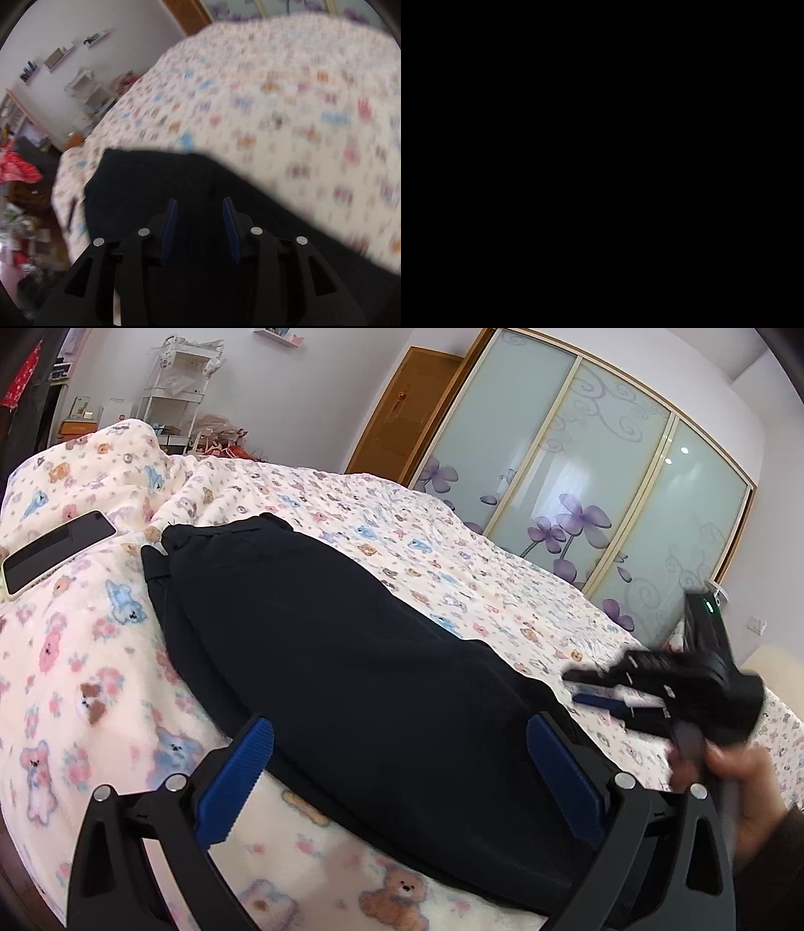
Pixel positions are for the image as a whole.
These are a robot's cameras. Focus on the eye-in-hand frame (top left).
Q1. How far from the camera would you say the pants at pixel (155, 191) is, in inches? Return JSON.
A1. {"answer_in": 8.5}

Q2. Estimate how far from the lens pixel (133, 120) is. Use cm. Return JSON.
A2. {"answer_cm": 45.5}

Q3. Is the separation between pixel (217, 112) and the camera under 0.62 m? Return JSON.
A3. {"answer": true}

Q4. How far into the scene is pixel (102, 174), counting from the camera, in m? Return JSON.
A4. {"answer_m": 0.306}

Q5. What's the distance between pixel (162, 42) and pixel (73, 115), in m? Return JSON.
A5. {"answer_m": 1.961}

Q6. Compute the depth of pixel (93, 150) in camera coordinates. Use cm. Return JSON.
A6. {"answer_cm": 45.9}

